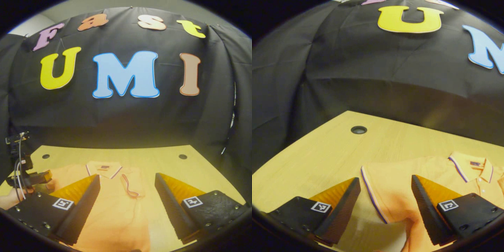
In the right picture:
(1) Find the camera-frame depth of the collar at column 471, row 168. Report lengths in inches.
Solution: Its depth is about 8.0 in.
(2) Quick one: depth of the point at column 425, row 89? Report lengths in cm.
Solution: 37.4 cm.
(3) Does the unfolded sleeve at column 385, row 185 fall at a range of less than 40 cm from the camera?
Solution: yes
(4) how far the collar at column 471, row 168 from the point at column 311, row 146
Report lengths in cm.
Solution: Roughly 44.7 cm.
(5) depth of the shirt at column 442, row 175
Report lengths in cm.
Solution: It's about 20.3 cm away.
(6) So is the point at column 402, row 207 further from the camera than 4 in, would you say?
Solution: yes
